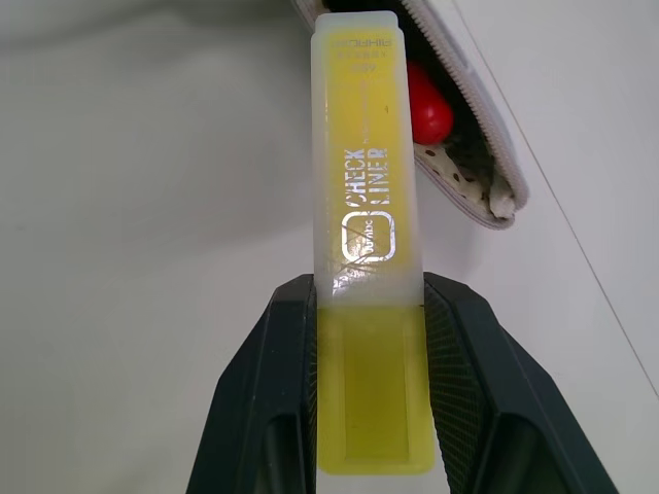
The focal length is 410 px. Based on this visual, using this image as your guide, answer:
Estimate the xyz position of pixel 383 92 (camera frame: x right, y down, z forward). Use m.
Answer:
(0.015, -0.039, 0.102)

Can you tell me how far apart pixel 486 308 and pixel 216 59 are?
0.164 m

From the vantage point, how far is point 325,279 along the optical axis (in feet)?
0.293

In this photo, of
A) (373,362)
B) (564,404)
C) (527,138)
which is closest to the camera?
(564,404)

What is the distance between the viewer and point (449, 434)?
72 millimetres

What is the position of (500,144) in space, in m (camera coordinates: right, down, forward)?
(0.060, -0.035, 0.138)

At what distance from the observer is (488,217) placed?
0.564 ft

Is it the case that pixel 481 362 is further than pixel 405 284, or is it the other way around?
pixel 405 284

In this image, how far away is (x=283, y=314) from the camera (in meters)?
0.075

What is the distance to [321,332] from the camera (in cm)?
8.6

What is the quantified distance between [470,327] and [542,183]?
0.256 m

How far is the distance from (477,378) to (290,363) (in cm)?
2.8

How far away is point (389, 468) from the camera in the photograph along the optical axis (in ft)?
0.274

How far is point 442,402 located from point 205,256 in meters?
0.109

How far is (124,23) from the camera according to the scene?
0.170m

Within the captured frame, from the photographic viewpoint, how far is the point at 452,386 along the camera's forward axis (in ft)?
0.226

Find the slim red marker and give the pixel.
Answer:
(428, 102)

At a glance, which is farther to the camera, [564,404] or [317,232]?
[317,232]
